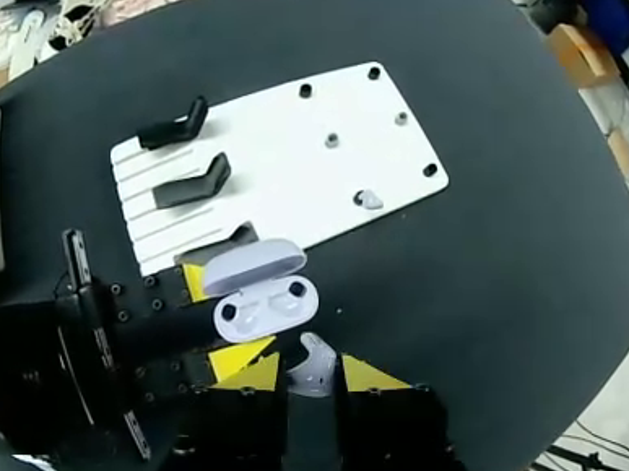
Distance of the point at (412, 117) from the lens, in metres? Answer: 0.334
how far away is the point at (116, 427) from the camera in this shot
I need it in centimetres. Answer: 14.3
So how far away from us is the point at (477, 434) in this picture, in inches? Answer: 11.2
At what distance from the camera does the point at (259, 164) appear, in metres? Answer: 0.299
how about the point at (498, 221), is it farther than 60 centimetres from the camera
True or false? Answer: False
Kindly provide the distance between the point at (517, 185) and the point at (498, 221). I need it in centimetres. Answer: 6.0
